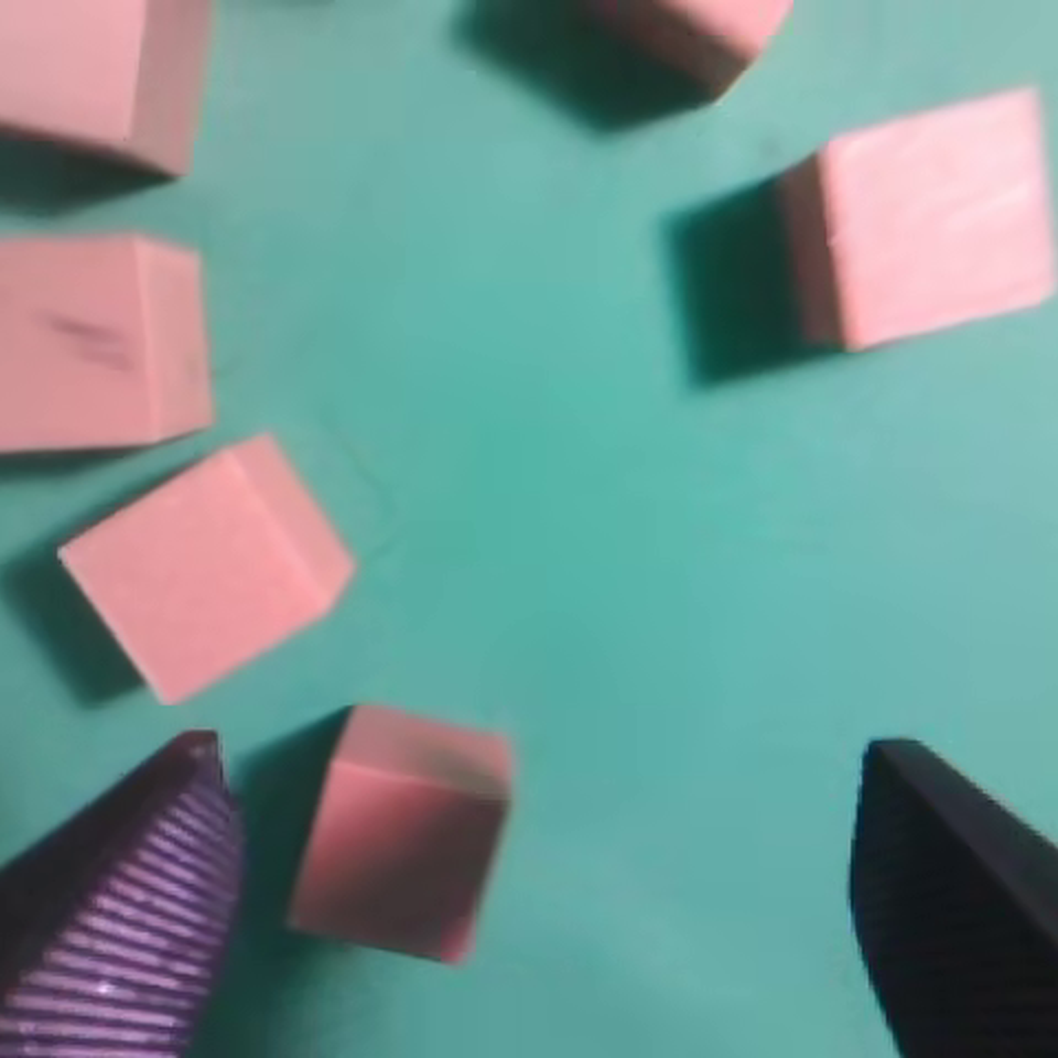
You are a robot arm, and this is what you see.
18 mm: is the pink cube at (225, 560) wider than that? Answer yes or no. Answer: Yes.
